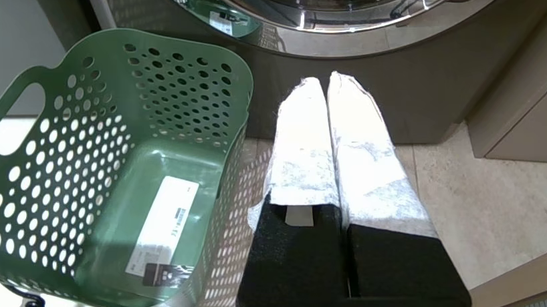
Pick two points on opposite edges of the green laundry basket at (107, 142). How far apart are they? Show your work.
Real size ~ 42.5 cm
Endpoints: (76, 300), (130, 30)
Size in the image = sqrt((130 - 76)**2 + (300 - 30)**2) = 275 px
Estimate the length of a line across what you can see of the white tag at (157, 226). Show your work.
Real size ~ 6.8 cm
Endpoints: (145, 221), (180, 235)
Size in the image = sqrt((180 - 145)**2 + (235 - 221)**2) = 38 px
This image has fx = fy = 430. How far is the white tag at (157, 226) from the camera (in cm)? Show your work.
Distance from the camera = focal length * real size / size in the image = 430 * 6.8 / 38 = 76.9 cm
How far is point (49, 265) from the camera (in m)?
0.630
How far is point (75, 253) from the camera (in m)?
0.702
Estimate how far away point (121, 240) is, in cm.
75.2
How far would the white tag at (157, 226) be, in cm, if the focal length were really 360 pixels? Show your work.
Distance from the camera = focal length * real size / size in the image = 360 * 6.8 / 38 = 64.4 cm
